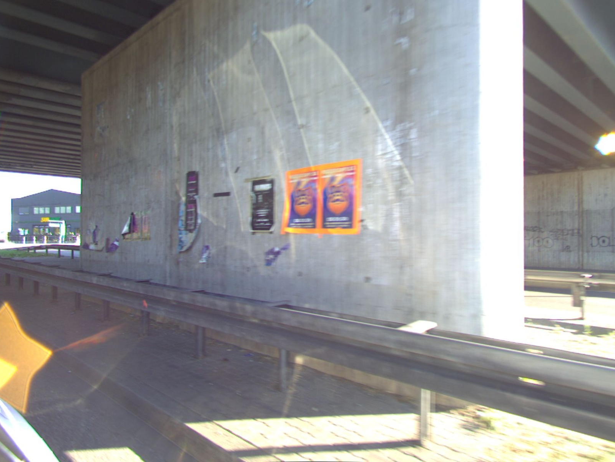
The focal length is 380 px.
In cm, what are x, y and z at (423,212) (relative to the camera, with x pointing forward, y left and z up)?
(306, -93, 15)

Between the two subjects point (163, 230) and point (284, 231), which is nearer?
point (284, 231)

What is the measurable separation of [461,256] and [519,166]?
33.0 inches

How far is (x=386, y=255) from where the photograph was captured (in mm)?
3270

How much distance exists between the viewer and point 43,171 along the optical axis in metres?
21.7

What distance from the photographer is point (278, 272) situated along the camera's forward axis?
4122 millimetres

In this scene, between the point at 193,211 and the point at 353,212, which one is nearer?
the point at 353,212

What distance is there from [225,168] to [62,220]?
6895cm

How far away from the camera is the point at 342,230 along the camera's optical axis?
3.58 meters

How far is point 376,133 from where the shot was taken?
132 inches

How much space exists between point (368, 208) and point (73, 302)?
7.26 metres

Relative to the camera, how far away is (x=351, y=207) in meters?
3.55

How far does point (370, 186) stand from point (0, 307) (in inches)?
315

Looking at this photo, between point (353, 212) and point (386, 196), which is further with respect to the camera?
point (353, 212)

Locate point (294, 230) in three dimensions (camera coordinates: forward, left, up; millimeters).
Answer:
(3973, 130, 5)

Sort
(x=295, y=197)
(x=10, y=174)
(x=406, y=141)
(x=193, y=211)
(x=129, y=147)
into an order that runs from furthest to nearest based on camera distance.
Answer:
(x=10, y=174), (x=129, y=147), (x=193, y=211), (x=295, y=197), (x=406, y=141)

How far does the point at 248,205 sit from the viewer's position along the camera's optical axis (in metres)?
4.51

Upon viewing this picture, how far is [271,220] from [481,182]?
7.21 ft

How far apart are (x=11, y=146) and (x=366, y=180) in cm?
1788

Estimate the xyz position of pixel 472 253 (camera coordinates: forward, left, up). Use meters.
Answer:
(2.90, -1.27, -0.17)

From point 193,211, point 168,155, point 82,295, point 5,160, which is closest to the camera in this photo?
point 193,211

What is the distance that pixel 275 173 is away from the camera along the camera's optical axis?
164 inches

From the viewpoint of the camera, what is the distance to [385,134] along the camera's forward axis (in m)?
3.30
